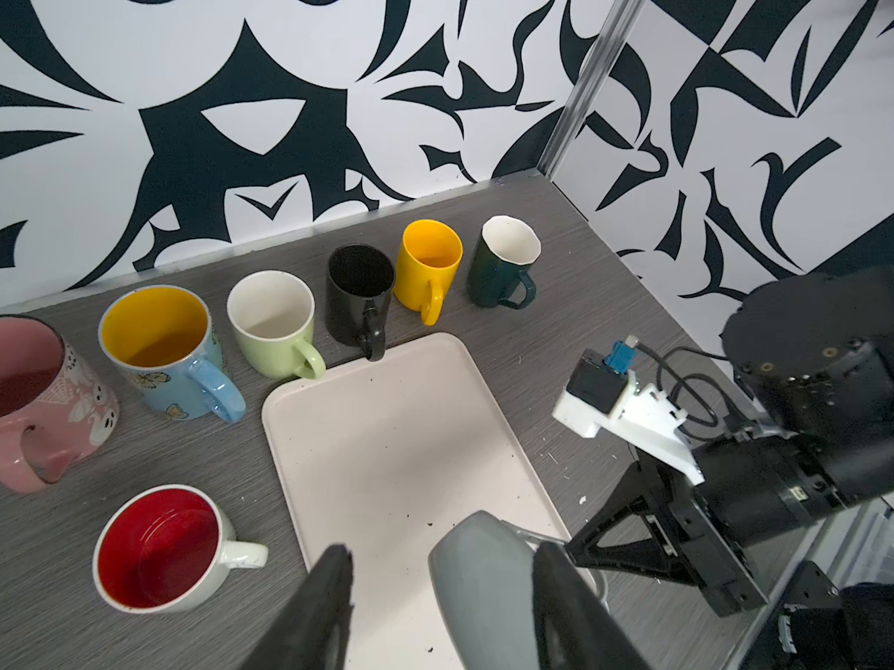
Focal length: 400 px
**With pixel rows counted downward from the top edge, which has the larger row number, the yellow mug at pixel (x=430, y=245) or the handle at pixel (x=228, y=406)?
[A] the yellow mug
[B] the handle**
B

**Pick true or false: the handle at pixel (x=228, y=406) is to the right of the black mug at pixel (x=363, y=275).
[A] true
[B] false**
B

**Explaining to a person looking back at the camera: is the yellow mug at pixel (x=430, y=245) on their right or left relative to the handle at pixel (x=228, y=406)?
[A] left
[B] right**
A

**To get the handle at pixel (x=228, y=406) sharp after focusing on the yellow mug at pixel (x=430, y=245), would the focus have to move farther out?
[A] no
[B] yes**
A

